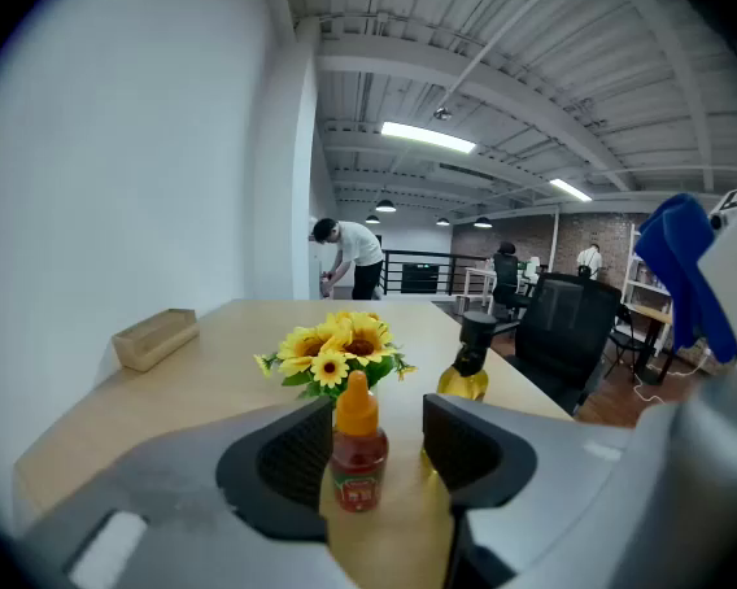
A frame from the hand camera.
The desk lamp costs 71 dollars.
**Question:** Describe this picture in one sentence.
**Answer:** A gripper reaches over a light wooden table with bottles, yellow flowers and a wooden box in an open office.

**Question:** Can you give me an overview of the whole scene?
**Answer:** A gripper is held over a light wooden table in a bright office with white walls and an exposed ceiling. Bottles, artificial-looking sunflowers and a small wooden box are on the table. Behind it are office chairs, a black railing, a brick wall and a few people.

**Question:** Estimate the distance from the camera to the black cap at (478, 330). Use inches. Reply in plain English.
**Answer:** Somewhere near 6.4 inches.

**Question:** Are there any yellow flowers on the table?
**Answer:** Yes, there are yellow flowers on the table.

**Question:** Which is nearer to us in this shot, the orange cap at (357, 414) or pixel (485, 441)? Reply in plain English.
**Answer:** Pixel (485, 441), it seems.

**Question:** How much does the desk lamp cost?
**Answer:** 71 dollars

